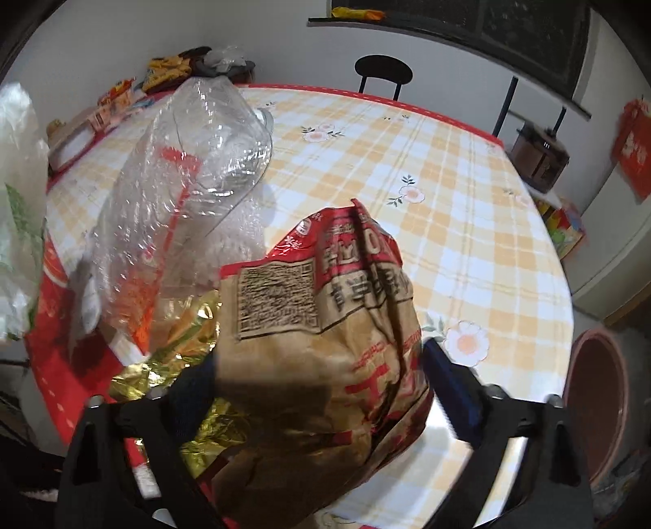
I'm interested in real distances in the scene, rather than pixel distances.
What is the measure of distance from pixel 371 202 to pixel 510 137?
4.432 feet

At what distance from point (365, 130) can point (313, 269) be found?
1.133 feet

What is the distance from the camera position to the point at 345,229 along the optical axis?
3.91 inches

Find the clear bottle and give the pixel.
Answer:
(195,163)

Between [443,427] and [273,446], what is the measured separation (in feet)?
0.397

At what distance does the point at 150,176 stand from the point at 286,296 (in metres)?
0.101

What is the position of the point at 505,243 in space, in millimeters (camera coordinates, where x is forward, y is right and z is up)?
(218, 196, 29)

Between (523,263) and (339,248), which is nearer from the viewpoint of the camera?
(339,248)

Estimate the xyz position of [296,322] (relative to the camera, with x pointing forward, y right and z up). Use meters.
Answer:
(0.096, -0.011, -0.020)

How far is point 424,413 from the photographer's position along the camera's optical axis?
0.355ft

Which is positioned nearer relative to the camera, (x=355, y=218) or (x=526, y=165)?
(x=355, y=218)

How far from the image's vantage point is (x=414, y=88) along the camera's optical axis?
0.969m

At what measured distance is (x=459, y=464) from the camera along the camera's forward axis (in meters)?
0.116

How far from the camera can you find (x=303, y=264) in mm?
111

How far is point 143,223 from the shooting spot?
0.113 m

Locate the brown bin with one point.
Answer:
[596, 407]

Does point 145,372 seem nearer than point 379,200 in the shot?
Yes

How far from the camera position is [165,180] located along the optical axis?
0.108 m

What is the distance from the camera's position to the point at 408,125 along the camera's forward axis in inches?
14.80

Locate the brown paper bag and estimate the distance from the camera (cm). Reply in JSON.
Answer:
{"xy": [326, 350], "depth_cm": 8.9}
